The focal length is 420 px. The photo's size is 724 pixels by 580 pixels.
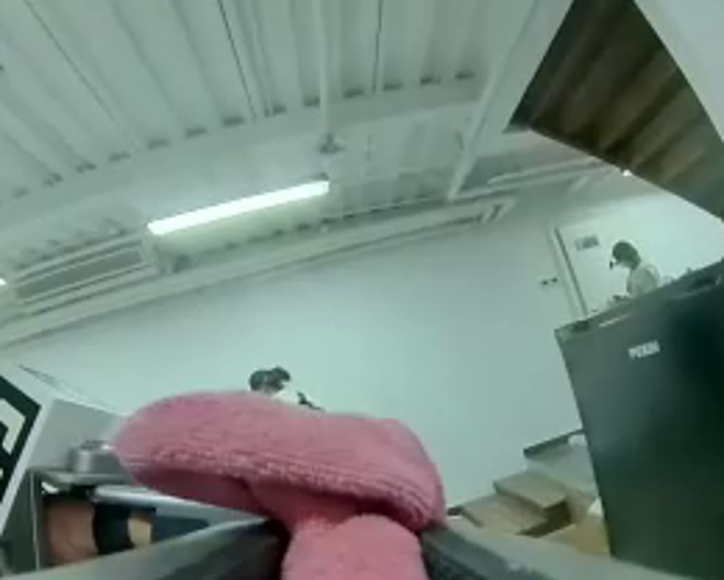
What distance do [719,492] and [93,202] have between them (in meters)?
3.05

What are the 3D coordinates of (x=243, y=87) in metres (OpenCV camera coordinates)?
(-0.655, -1.142, 2.223)

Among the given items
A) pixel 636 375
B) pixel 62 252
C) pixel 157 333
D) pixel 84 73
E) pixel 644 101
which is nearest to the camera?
pixel 636 375

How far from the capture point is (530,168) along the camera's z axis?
3.51 m

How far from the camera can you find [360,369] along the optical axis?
3.71 m

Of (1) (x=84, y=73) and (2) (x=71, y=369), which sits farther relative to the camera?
(2) (x=71, y=369)

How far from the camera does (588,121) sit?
2744mm

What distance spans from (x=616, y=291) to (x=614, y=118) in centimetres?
208.9

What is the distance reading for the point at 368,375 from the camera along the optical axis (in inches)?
145.55

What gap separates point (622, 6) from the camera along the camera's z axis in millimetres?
1866

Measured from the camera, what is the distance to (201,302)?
3737 mm

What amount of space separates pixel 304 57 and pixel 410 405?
283.8 cm

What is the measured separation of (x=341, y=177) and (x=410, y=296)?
1279mm

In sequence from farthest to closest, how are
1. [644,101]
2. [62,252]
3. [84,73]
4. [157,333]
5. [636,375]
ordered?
1. [157,333]
2. [62,252]
3. [644,101]
4. [84,73]
5. [636,375]

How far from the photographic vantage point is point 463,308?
3.92 metres

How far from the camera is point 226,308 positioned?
12.297 ft

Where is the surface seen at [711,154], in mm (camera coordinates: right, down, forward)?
(2405, -969, 2408)

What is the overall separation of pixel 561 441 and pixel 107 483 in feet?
13.91

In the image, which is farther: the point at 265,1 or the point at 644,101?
the point at 644,101

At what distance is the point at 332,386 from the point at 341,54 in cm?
260.5

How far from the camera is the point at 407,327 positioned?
12.571ft

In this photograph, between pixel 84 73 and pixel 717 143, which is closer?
pixel 84 73

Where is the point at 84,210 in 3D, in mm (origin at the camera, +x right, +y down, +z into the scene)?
(-1798, -544, 2446)
